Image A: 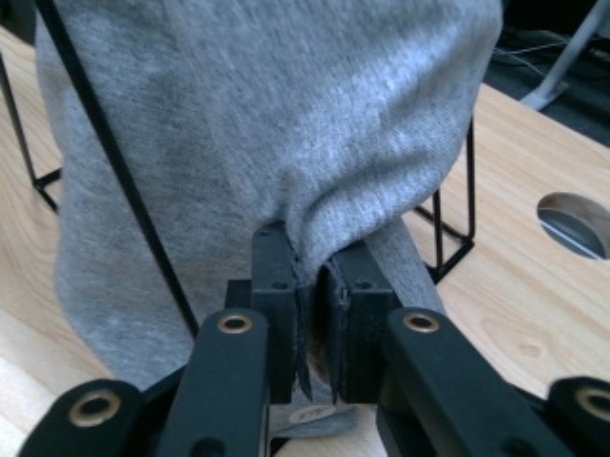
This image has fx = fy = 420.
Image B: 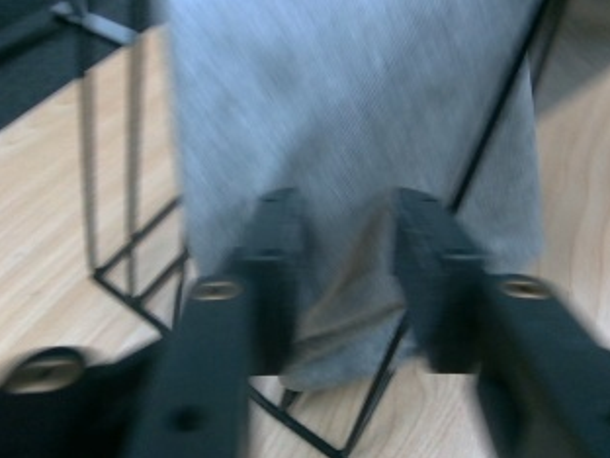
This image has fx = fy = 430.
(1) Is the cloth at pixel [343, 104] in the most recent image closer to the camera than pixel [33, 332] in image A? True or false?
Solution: true
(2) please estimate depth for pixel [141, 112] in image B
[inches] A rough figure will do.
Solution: about 12 in
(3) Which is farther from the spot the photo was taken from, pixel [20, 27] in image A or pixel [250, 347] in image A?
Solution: pixel [20, 27] in image A
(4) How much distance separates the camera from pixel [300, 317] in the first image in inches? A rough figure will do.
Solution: about 3 in
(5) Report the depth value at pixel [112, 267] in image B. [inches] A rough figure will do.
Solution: about 9 in
